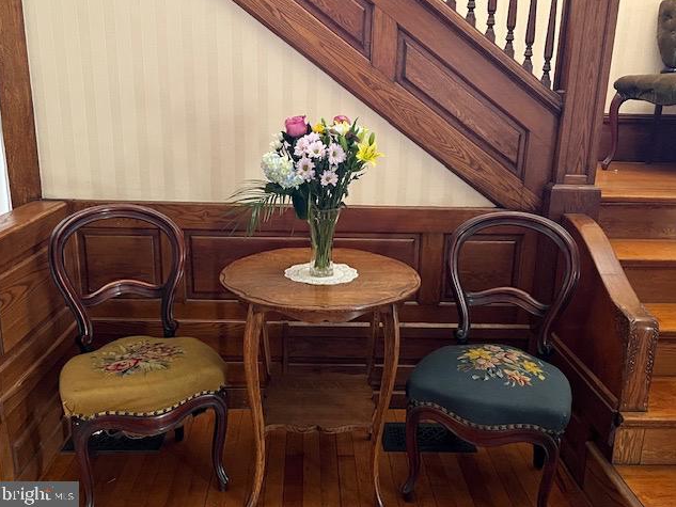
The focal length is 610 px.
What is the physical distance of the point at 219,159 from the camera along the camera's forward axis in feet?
8.12

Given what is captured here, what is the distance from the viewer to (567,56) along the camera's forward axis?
7.77 ft

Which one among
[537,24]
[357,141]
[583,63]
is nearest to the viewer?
[357,141]

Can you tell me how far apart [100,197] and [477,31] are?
166cm

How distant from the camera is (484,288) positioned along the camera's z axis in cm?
259

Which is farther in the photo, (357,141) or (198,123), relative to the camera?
(198,123)

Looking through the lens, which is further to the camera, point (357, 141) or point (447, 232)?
point (447, 232)

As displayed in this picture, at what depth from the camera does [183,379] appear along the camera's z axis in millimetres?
1986

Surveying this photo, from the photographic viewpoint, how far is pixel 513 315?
2.65 m

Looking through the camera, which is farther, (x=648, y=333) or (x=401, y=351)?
(x=401, y=351)

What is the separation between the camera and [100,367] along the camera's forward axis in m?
2.02

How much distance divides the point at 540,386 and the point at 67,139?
6.61ft

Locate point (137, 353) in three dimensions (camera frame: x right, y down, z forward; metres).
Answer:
(-0.70, 0.35, 2.12)

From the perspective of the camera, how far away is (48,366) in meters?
2.32

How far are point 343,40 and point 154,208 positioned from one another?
1009mm

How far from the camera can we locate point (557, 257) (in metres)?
2.51

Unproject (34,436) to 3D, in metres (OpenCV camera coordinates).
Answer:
(-1.10, 0.66, 2.21)

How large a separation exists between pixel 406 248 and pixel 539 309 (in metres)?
0.60

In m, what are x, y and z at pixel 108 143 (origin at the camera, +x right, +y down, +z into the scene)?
(-0.93, -0.44, 2.45)

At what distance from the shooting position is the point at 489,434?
193 cm

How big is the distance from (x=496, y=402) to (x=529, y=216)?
0.72 metres

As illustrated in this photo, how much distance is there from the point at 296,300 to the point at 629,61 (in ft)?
10.1

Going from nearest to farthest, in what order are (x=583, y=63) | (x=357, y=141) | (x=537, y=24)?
(x=357, y=141), (x=583, y=63), (x=537, y=24)
